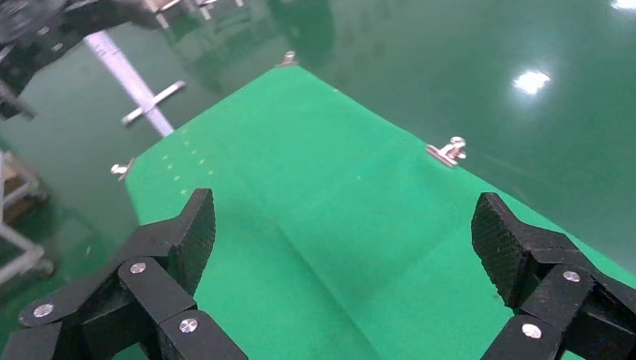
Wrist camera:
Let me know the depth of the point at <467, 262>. 24.5 in
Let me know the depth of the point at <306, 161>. 36.4 in
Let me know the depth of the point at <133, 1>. 12.7 in
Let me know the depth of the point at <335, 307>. 26.2 in
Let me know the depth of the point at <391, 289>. 25.4 in
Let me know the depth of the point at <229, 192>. 38.2 in
